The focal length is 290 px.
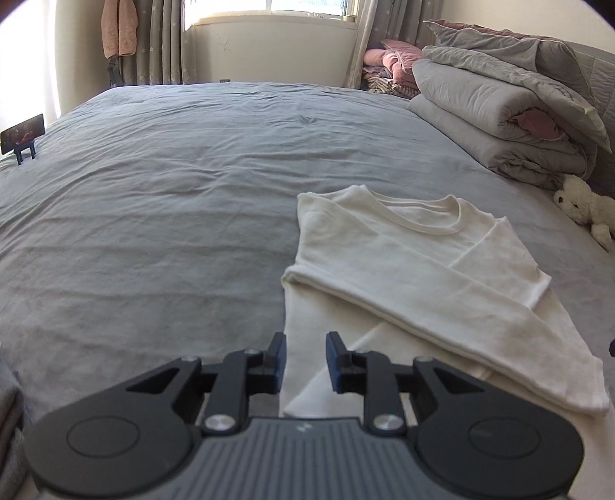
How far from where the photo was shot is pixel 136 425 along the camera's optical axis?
5.3cm

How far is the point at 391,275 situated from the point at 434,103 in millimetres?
857

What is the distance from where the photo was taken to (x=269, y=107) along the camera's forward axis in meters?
0.716

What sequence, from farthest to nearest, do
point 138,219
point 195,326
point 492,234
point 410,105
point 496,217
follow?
point 410,105
point 496,217
point 492,234
point 138,219
point 195,326

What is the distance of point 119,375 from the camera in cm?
16.2

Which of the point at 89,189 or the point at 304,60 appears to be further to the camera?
the point at 304,60

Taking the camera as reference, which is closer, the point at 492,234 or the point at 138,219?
the point at 138,219

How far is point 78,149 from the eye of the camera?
1.551 ft

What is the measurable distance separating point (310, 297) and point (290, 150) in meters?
0.329

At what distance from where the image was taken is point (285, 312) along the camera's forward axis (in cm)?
22.1

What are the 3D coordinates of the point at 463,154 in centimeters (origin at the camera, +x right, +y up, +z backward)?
(41.6, 30.1, -61.8)

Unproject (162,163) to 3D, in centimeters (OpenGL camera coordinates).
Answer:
(-22.9, 17.3, -40.2)

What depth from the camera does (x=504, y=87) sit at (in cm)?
48.8

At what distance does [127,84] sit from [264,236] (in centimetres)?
242.7

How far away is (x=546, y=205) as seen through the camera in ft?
1.561

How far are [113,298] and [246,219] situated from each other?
16.0 centimetres

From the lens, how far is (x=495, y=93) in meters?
0.503

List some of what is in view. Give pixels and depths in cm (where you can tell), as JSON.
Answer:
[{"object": "cream long-sleeved shirt", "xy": [404, 262], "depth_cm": 26.9}, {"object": "white plush dog", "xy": [584, 208]}, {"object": "grey bed sheet", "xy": [154, 192], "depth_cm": 33.4}, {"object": "stand", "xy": [25, 147]}]
